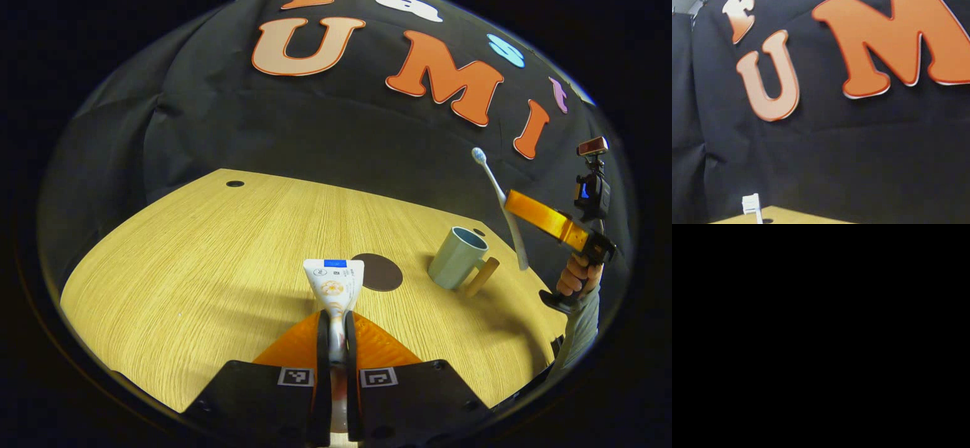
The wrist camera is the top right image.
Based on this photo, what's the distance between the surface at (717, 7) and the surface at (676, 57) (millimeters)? 354 mm
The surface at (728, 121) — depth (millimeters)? 786 mm
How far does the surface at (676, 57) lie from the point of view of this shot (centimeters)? 83 cm
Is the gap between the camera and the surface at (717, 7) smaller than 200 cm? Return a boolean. true
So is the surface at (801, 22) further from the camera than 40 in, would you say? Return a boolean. false
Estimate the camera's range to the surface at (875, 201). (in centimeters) 48 cm
